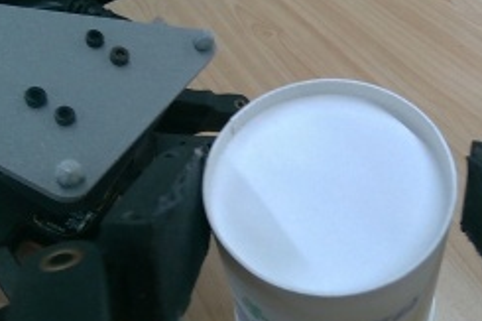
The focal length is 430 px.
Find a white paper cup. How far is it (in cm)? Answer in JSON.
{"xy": [331, 184], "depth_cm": 8.9}
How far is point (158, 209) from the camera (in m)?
0.069
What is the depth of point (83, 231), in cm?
13.6
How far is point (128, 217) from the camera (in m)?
0.068
